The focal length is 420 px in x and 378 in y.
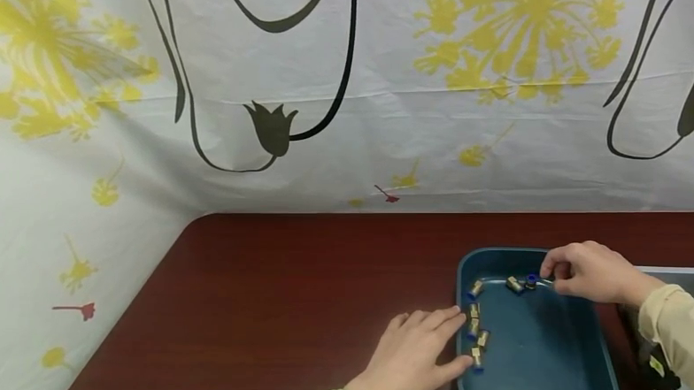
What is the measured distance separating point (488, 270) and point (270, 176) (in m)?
0.365

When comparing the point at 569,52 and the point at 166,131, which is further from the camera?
the point at 166,131

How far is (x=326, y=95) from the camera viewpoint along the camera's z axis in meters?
0.546

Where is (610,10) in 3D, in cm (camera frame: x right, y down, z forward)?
(29.7, -23.3, 42.1)

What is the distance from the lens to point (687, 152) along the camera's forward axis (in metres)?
0.551

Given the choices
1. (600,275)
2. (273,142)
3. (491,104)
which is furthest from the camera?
(273,142)

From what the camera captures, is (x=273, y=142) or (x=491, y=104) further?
(x=273, y=142)

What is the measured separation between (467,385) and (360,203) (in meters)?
0.353

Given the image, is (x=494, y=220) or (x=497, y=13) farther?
(x=494, y=220)

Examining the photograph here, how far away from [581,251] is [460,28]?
0.313 m

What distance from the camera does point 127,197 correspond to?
0.678m

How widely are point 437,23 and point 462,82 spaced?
0.296 feet

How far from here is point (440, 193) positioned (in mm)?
678

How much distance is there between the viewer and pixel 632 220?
66.8 cm

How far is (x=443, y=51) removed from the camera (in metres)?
0.485

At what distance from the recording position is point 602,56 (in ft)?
1.496

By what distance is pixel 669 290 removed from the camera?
1.160 feet

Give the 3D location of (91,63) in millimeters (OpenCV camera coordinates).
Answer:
(-315, -186, 579)

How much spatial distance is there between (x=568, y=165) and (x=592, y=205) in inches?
4.57

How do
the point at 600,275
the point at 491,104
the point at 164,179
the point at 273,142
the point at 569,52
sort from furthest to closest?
1. the point at 164,179
2. the point at 273,142
3. the point at 491,104
4. the point at 569,52
5. the point at 600,275

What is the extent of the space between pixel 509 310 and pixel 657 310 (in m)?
0.233

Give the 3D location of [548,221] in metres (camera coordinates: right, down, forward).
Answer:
(0.351, 0.053, 0.701)

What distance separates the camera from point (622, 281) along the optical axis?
391 mm
